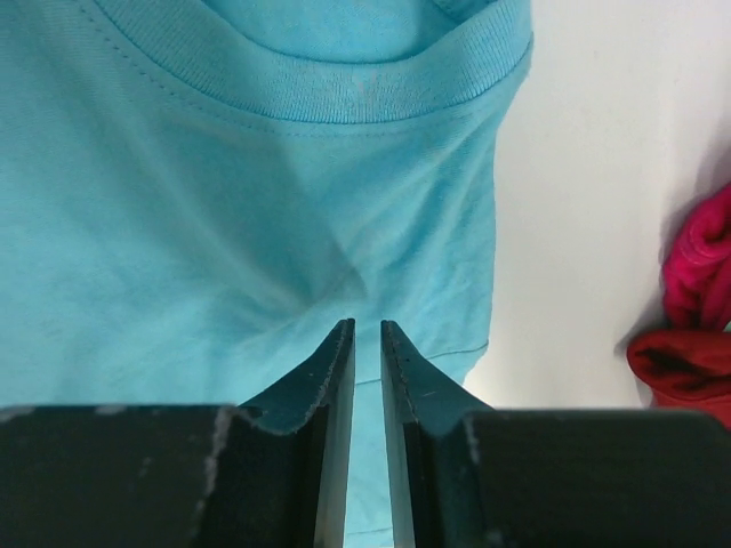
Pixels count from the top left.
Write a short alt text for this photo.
A dark robot gripper hovers over a light blue shirt, with rolled or folded red and pink fabric off to the right.
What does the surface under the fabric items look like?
It is a plain, white or off-white surface.
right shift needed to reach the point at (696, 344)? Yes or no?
yes
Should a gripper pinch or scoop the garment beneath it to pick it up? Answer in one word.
Pinch
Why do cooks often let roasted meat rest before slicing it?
To keep it juicy
